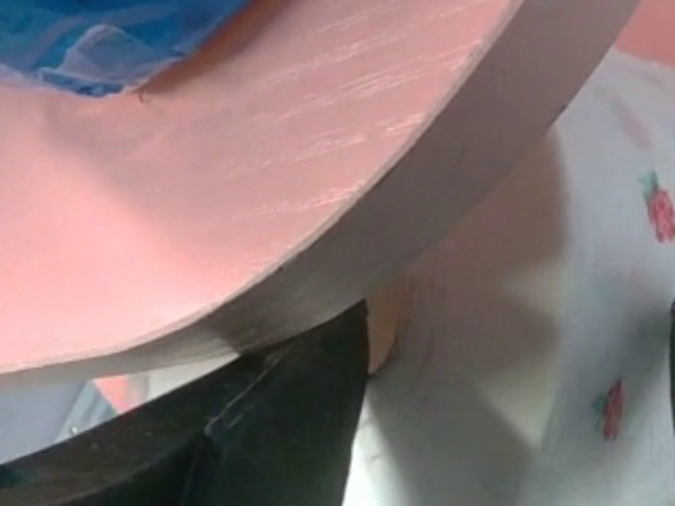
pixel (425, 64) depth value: 3.3 in
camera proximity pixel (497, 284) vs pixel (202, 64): pixel (202, 64)
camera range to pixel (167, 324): 4.2 in
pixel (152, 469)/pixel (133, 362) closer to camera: pixel (152, 469)
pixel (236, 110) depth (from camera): 4.0 in
